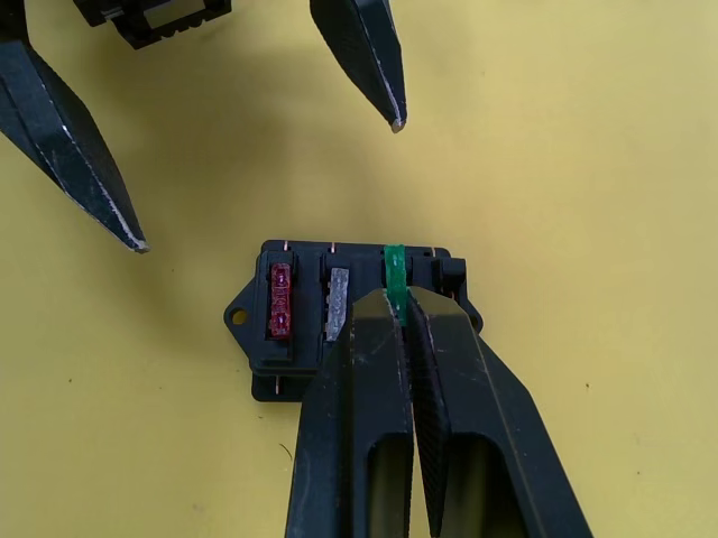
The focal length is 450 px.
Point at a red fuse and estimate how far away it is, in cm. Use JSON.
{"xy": [278, 300], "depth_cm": 12.5}
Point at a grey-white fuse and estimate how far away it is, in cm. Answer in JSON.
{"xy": [334, 304], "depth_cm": 13.0}
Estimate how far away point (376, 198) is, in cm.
16.0
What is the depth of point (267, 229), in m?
0.15
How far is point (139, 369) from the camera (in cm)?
13.6
